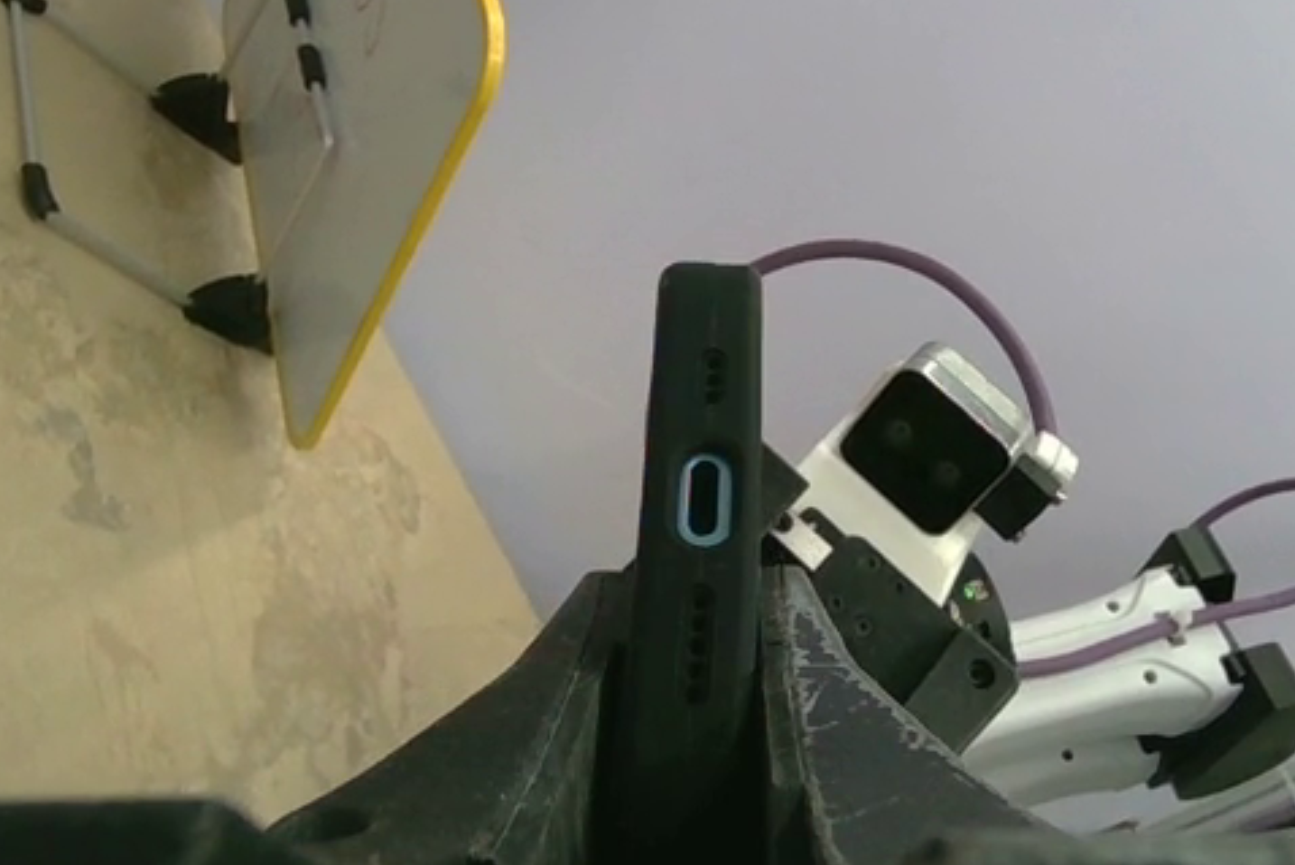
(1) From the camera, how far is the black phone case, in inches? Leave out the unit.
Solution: 4
